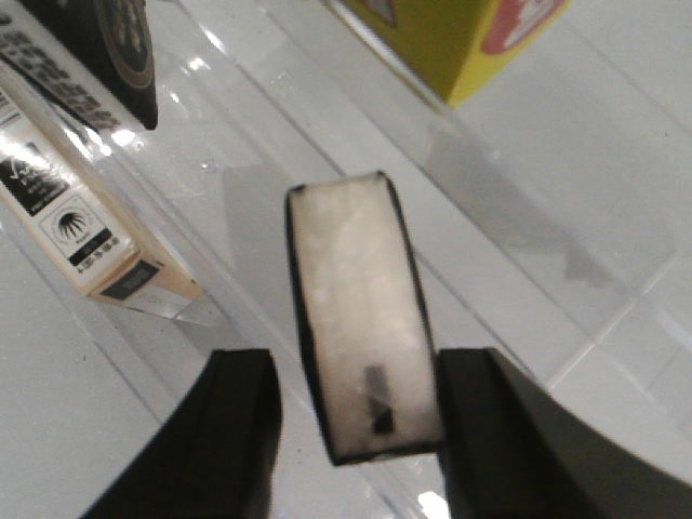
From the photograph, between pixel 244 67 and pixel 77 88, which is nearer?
pixel 77 88

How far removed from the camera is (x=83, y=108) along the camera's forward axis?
0.559 feet

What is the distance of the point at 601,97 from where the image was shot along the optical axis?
0.926 feet

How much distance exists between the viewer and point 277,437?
11.5 centimetres

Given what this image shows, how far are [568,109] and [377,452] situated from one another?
241mm

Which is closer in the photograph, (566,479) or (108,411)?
(566,479)

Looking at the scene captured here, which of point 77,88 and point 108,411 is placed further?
point 108,411

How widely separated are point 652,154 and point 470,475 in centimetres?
25.5

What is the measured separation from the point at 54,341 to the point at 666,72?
337 mm

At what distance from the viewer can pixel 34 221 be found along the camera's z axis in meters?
0.171

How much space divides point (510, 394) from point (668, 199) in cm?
23.0

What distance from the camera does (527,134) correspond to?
0.909ft

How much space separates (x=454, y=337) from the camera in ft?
0.834

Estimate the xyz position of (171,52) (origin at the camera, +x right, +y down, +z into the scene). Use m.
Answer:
(-0.089, -0.101, 0.277)

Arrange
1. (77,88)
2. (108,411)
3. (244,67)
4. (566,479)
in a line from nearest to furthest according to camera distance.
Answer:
(566,479) < (77,88) < (108,411) < (244,67)

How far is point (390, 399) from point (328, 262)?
0.092 feet

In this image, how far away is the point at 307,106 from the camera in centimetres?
27.5

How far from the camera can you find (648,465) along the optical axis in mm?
74

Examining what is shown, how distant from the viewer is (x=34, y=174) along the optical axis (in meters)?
0.174

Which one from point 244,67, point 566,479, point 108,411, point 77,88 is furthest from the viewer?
point 244,67

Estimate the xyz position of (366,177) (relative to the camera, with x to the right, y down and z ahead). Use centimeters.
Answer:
(0.5, -1.4, 10.9)

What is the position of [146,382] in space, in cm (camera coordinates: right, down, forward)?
(-9.0, 6.2, 24.7)

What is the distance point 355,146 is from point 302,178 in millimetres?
32
